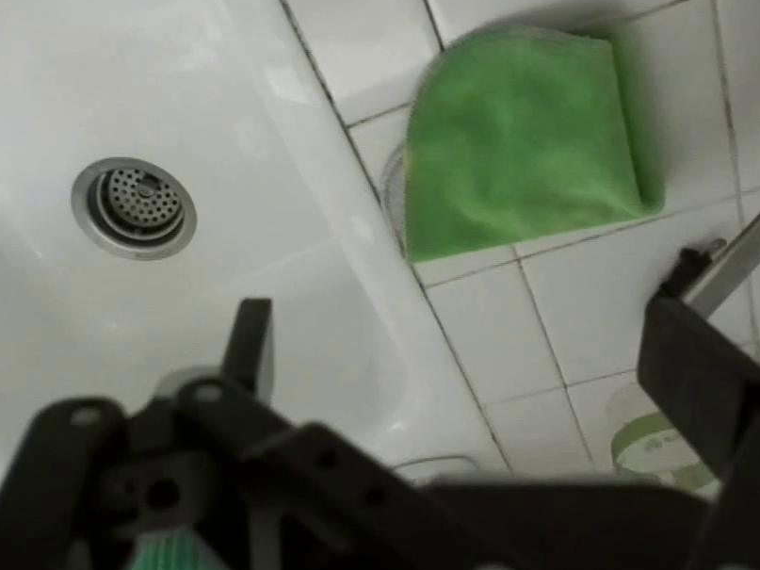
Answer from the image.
range to the counter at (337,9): 30.2 cm.
the green cloth real width: 11.0 cm.
depth to the sink: 32.5 cm.
